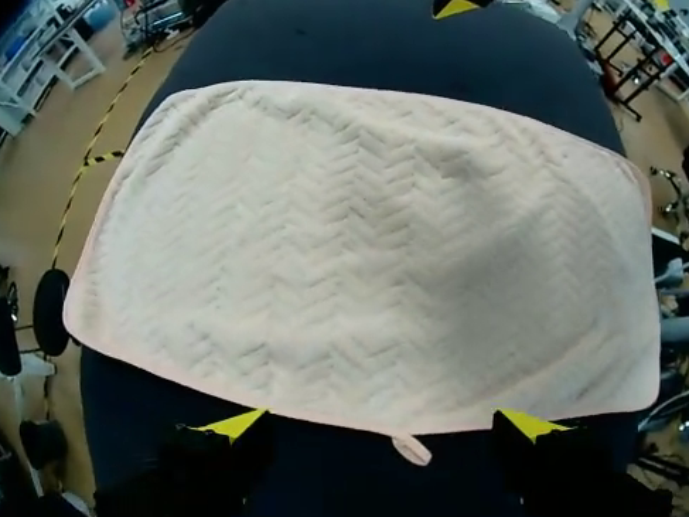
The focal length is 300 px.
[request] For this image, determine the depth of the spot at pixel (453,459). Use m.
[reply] around 0.20 meters
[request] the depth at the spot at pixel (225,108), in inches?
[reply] around 11 inches
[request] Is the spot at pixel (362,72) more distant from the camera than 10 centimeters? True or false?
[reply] true
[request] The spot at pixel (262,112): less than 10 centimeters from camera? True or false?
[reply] false
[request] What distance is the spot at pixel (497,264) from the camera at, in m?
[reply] around 0.24 meters
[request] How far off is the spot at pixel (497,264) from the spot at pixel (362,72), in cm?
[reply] around 25 centimeters
